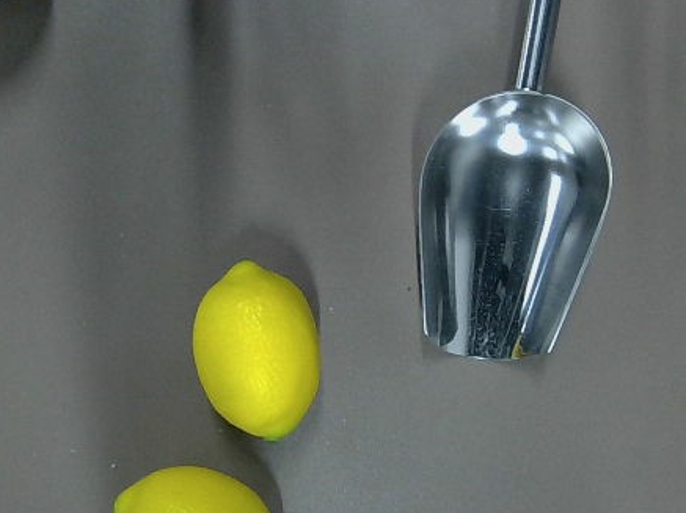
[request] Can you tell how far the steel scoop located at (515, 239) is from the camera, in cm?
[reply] 38.2 centimeters or so.
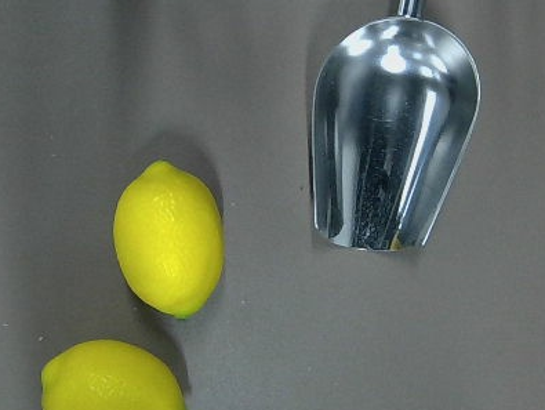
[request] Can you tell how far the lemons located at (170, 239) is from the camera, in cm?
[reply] 35.7 centimeters or so.
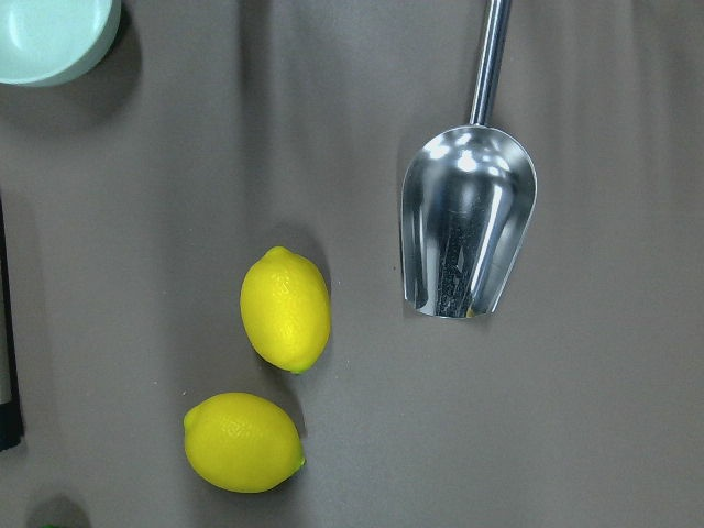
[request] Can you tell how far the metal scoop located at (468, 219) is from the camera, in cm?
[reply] 37.7 centimeters or so.
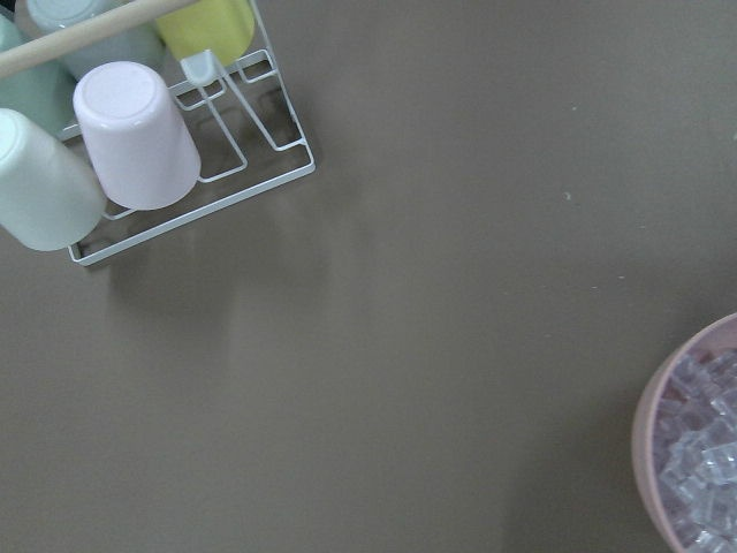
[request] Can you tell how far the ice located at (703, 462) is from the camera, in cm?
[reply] 36.5 centimeters or so.
